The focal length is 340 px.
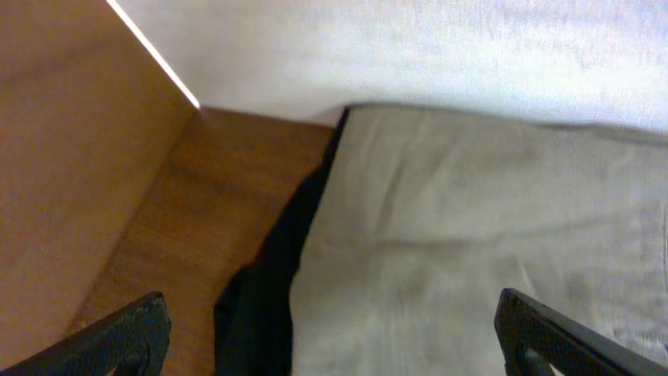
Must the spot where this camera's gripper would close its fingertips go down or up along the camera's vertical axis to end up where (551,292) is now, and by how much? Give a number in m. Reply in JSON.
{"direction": "down", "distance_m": 0.020}

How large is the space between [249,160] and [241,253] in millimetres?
89

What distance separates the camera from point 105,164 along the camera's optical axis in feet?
0.969

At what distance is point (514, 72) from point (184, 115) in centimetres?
31.0

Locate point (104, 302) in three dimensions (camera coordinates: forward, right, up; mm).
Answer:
(285, -196, -96)

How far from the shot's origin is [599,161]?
19.6 centimetres

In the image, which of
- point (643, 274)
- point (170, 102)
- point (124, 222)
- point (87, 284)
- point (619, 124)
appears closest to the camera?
point (643, 274)

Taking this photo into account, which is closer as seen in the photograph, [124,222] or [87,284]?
[87,284]

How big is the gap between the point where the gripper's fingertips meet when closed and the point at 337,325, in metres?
0.094

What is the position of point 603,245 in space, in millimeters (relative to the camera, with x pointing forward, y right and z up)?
(177, 141, -30)

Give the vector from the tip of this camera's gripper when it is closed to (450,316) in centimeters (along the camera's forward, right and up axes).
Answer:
(7.9, 6.0, -3.2)

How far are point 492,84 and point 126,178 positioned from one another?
12.46 inches

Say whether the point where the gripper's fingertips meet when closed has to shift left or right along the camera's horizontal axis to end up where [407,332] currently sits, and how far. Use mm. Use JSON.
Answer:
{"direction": "right", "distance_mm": 38}

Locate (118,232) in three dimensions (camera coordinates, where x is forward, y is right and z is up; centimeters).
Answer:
(31.2, -20.2, -4.0)

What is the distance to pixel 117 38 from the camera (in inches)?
11.22

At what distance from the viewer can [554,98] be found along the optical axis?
0.660ft

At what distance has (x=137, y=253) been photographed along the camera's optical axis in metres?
0.301

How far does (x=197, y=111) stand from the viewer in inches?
14.35

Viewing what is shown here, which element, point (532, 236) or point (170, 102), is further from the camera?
point (170, 102)

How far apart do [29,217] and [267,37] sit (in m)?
0.218

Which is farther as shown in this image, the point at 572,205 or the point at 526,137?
the point at 526,137

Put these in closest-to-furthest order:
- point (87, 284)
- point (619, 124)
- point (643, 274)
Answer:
point (643, 274) → point (619, 124) → point (87, 284)

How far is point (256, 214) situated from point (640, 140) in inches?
10.66

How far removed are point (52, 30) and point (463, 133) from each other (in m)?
0.301

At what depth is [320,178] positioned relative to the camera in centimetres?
24.9

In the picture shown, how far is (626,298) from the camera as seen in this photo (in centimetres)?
16.6

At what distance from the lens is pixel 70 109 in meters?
0.262
